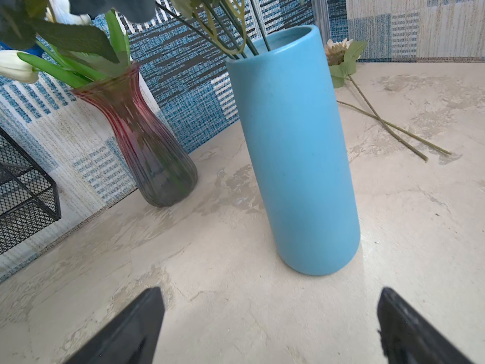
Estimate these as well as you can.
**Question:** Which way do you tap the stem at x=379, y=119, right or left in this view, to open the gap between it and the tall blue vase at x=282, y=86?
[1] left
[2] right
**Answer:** [2]

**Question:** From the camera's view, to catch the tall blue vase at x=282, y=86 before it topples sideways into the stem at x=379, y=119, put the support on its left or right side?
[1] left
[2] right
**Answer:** [2]

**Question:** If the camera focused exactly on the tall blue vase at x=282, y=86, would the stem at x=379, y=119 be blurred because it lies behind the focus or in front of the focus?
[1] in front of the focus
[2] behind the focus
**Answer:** [2]

